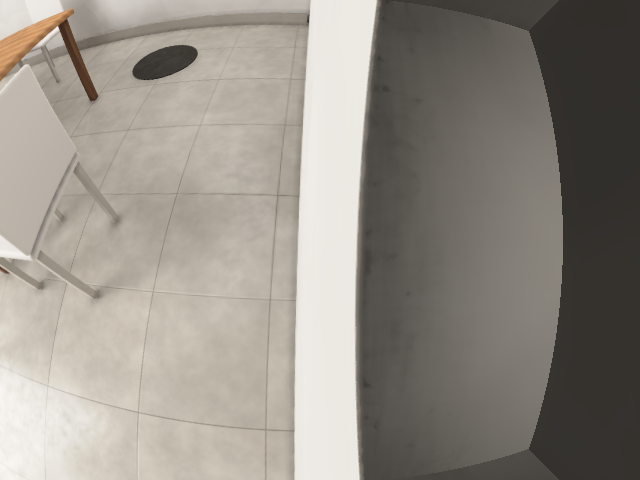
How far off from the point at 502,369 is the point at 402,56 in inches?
9.85

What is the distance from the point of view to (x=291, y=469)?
876 mm

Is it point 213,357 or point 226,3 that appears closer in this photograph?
point 213,357

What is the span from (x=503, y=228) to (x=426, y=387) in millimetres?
117

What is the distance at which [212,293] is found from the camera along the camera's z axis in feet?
3.825

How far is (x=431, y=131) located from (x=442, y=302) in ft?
0.356

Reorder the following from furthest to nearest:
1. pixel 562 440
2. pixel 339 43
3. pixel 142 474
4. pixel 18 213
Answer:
pixel 142 474, pixel 18 213, pixel 562 440, pixel 339 43

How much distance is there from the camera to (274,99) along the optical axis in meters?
1.763

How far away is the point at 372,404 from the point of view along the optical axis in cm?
29.5

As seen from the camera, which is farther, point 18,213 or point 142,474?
point 142,474

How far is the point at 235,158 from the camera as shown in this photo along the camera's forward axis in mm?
1505

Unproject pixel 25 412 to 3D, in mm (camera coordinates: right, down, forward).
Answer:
(-1327, 778, 777)

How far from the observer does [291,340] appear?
3.636ft

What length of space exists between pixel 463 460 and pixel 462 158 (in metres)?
0.156

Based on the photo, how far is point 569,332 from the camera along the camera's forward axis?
71 millimetres

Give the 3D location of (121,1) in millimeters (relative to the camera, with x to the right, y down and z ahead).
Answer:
(-1926, -2314, 1920)

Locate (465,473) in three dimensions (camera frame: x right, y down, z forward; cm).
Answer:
(7.2, 11.5, 11.0)

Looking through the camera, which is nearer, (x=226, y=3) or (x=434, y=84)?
(x=434, y=84)

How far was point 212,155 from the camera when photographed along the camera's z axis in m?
1.506

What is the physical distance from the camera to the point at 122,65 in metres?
1.969

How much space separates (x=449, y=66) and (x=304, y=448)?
0.202 m

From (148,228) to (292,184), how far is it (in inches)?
28.12

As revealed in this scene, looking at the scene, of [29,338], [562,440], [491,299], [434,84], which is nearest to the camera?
[562,440]
